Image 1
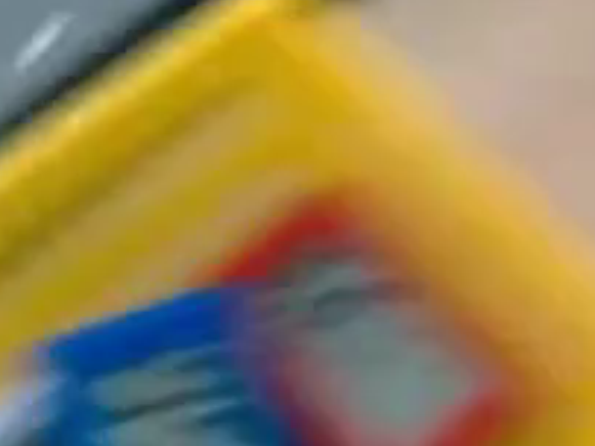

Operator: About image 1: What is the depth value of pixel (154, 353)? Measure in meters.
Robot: The depth is 0.156 m.
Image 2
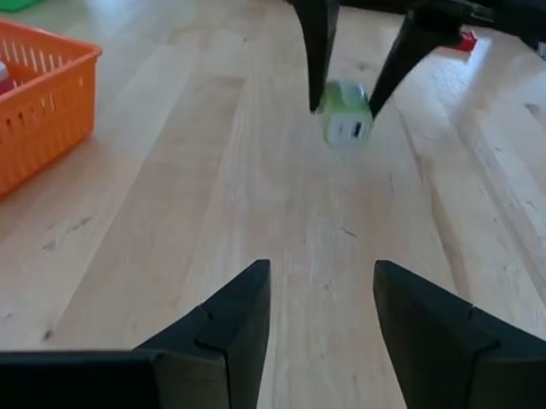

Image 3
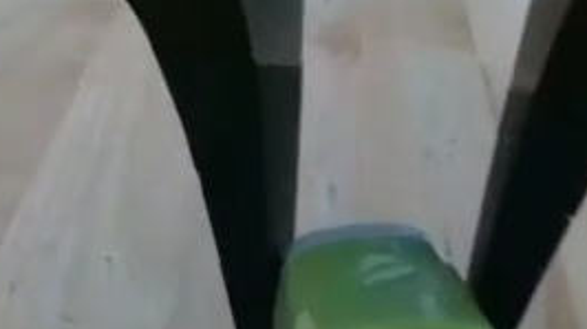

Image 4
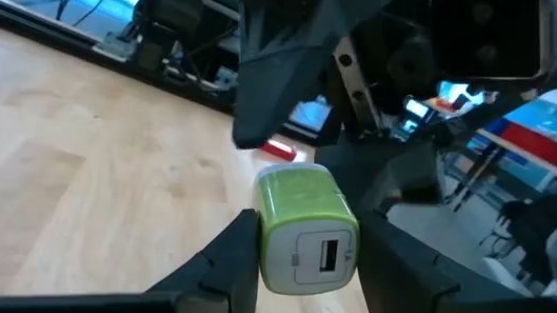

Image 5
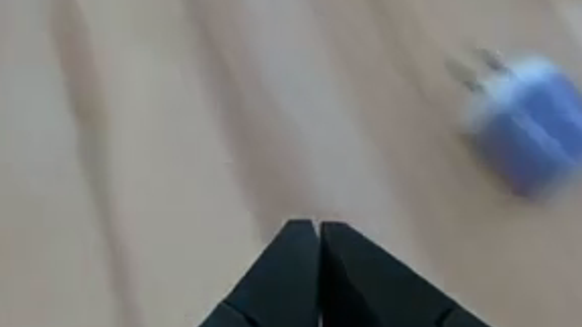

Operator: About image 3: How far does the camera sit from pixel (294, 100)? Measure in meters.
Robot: I'd estimate 0.116 m.
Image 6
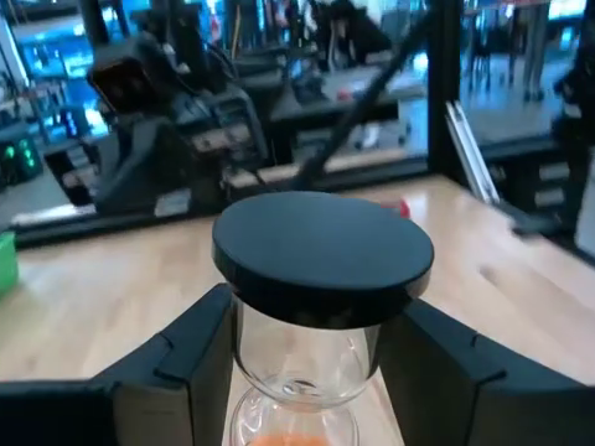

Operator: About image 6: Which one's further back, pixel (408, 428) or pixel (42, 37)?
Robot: Pixel (42, 37) is farther.
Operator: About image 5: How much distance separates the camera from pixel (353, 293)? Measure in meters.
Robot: It's roughly 0.084 m from the lens.
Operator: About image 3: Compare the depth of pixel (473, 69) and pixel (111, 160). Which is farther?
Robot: It's pixel (473, 69).
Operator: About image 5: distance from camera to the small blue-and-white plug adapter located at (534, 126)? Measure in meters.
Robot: That's 0.197 m.
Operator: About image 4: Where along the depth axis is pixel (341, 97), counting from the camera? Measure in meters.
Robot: 0.184 m or so.
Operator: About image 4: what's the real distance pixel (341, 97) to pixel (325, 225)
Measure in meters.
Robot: roughly 0.108 m
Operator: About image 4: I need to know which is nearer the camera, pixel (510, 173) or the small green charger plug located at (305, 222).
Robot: Looks like the small green charger plug located at (305, 222).
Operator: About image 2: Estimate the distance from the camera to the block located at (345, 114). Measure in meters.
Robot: It's 0.231 m away.
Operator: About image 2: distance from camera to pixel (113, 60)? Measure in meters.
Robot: Roughly 0.334 m from the viewpoint.
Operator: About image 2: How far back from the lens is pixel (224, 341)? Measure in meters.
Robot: Pixel (224, 341) sits about 0.062 m away.
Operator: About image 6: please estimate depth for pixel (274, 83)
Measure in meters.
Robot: 0.910 m.
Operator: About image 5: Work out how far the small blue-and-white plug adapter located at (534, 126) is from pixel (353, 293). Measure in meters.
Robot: Around 0.132 m.
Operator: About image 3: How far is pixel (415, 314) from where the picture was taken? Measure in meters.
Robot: It's about 0.086 m away.
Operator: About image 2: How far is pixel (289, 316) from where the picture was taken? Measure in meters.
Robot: 0.169 m from the camera.
